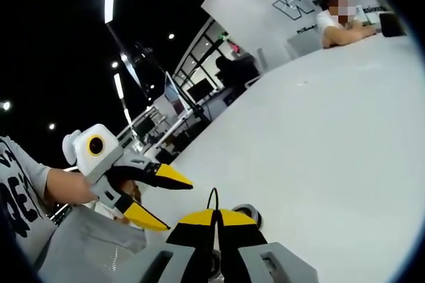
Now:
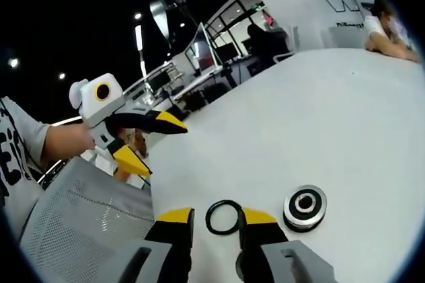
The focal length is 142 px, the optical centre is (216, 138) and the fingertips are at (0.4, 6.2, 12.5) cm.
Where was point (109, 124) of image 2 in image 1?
[110, 178]
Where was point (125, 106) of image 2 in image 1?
[123, 157]
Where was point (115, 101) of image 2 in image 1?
[111, 154]
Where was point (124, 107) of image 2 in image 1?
[122, 158]
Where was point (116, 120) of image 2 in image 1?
[116, 172]
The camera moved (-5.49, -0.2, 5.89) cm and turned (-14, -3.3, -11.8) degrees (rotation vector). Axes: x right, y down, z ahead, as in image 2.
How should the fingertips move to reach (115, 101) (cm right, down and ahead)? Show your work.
Match in image 1: (111, 154)
Lens distortion: too large to triangulate
Depth by eye: about 17.2 cm
Right of the camera: about -15.4 cm
Down from the camera: about -5.5 cm
Offset = (right, down, depth) - fingertips = (-15.4, -5.5, 17.2) - (0.4, 6.2, 12.5) = (-15.8, -11.7, 4.7) cm
Between the fingers? no
